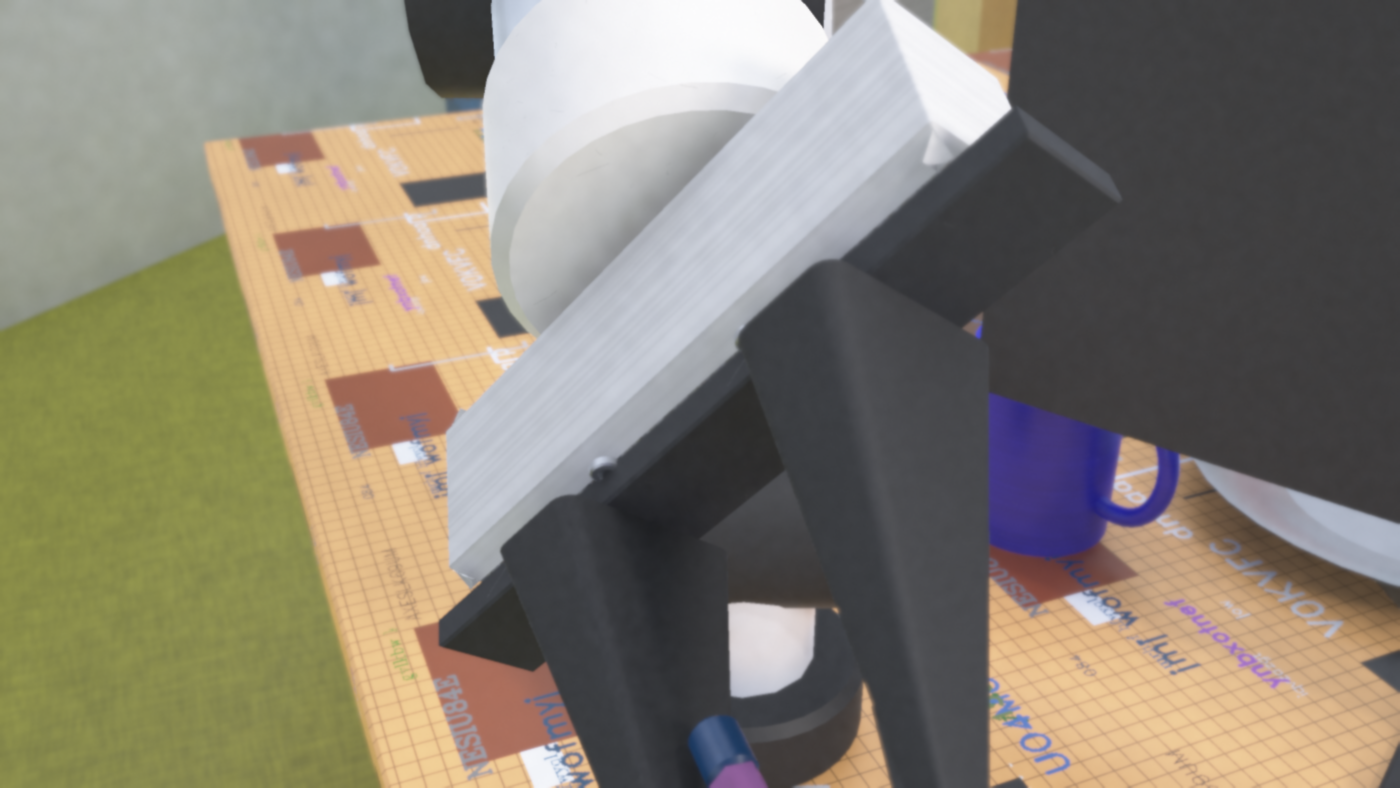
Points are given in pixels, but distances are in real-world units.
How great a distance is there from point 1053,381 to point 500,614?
0.394 m

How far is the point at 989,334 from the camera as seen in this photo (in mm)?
576

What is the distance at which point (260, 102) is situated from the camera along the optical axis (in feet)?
10.265

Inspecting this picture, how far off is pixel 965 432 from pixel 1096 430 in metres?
0.489

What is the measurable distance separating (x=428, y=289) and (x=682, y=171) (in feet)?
2.545

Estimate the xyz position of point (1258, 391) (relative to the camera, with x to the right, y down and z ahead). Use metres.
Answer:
(0.215, -0.001, 0.510)

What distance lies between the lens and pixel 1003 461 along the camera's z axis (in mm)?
652

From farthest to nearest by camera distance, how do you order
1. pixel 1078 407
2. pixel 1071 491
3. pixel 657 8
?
pixel 1071 491
pixel 1078 407
pixel 657 8

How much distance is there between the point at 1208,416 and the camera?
527mm

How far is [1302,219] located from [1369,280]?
0.031 m

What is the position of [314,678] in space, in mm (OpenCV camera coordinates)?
(-504, 372, 1733)

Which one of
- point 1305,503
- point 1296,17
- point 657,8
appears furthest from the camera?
point 1305,503

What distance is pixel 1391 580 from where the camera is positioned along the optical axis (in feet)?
2.002

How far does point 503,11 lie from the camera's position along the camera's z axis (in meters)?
0.253

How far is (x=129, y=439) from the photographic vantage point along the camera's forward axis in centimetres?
227.8

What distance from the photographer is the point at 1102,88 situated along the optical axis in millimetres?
503

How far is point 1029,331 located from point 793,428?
0.419 meters

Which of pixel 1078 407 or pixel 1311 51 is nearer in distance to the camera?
pixel 1311 51

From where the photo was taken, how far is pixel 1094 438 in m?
0.637

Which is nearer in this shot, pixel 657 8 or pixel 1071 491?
pixel 657 8

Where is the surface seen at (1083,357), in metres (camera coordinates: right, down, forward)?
(0.160, -0.015, 0.552)

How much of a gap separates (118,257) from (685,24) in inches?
116.25
